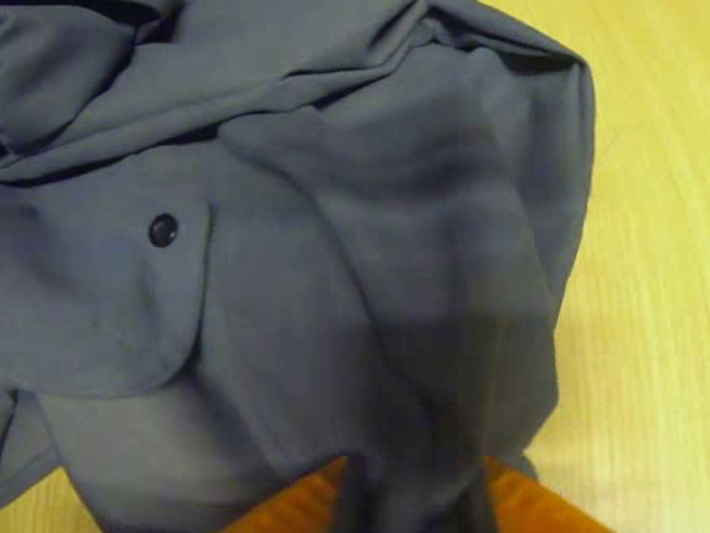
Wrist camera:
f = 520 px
<question>I'd like to know how much farther the grey button shirt at <249, 193> is than point <383, 511> from where the camera is. In centimetres, please. Format: JSON</question>
<answer>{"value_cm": 7.2}</answer>
<question>What distance is point <621, 187> from the camera at (centimetres)? Format: JSON</question>
<answer>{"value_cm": 19.2}</answer>
<question>Which lies at a shorter distance from the camera: point <651, 109> or point <640, 304>? Format: JSON</question>
<answer>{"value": "point <640, 304>"}</answer>
<question>Find the real distance, not the image one, between the grey button shirt at <249, 193> and point <621, 187>. In centimetres, please. Format: JSON</question>
<answer>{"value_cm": 15.5}</answer>
